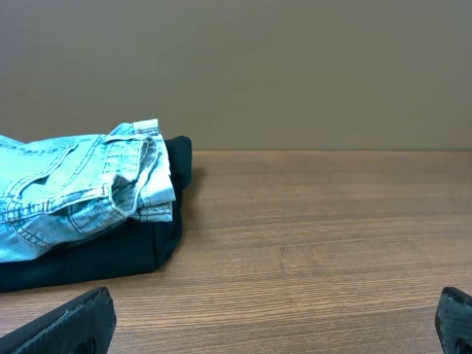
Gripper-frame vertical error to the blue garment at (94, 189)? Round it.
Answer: 0.06 m down.
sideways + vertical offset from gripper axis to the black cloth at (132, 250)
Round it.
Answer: 0.14 m left, 0.13 m down.
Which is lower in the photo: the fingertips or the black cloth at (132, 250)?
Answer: The fingertips.
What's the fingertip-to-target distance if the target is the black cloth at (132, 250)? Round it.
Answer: 0.27 m.
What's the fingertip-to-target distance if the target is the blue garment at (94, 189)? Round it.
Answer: 0.25 m.
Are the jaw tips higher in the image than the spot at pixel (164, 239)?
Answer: No.
